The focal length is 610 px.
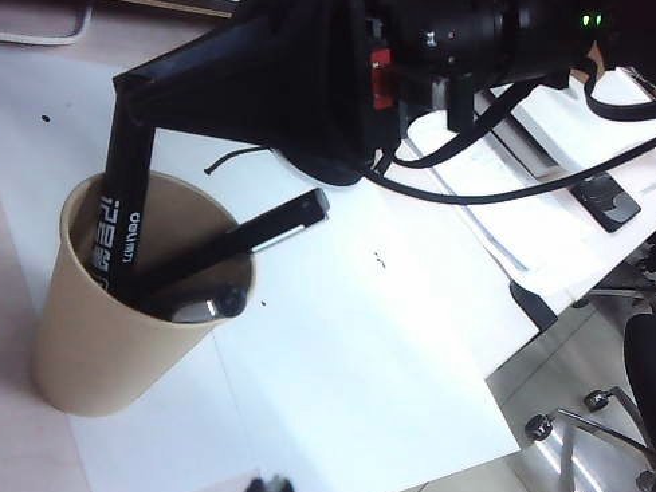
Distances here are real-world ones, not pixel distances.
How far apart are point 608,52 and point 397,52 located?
9.4cm

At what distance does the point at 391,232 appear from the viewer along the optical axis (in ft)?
1.655

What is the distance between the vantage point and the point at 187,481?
27.4 cm

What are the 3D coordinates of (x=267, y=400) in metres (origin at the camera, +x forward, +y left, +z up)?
(0.327, 0.032, -0.083)

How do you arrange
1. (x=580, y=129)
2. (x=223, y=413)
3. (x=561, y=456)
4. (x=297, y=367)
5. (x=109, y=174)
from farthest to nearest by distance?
(x=561, y=456) → (x=580, y=129) → (x=297, y=367) → (x=223, y=413) → (x=109, y=174)

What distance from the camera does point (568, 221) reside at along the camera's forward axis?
0.739 metres

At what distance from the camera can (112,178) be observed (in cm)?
21.9

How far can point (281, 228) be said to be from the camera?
230 millimetres

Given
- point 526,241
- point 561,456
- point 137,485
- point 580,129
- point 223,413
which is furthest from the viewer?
point 561,456

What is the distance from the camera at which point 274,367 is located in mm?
344

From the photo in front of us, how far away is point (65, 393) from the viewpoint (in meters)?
0.253

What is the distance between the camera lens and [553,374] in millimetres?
1965

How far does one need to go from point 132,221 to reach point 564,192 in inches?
27.27

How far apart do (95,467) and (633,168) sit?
103.3cm

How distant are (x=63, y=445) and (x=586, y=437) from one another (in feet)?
6.270

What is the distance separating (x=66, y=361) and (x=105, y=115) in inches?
8.32

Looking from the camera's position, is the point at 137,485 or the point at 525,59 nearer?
the point at 525,59

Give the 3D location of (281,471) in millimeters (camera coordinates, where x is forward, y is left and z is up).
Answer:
(304, 24, -113)

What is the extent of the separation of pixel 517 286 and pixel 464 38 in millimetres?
388

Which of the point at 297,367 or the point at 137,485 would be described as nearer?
the point at 137,485

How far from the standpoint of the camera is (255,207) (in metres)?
0.427

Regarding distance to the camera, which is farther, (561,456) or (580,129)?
(561,456)

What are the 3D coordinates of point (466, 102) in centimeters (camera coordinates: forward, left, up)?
(20.9, -4.7, 4.9)
